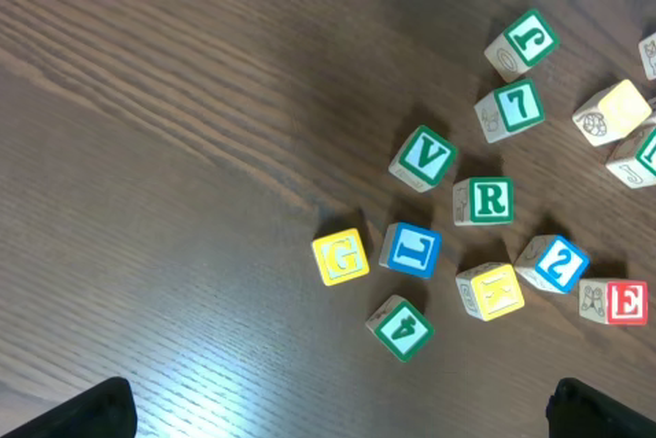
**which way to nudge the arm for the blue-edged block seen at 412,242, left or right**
I'm going with right.

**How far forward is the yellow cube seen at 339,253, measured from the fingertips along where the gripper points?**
About 0.180 m, forward only.

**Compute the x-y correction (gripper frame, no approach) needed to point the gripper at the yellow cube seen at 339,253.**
The gripper should go 0.001 m right and 0.055 m down.

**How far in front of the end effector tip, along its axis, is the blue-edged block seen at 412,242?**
Close to 0.188 m.

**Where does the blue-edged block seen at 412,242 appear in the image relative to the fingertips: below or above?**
In the image, the blue-edged block seen at 412,242 is above the fingertips.

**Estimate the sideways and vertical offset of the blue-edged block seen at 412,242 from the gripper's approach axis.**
Shift 0.048 m right and 0.051 m down.

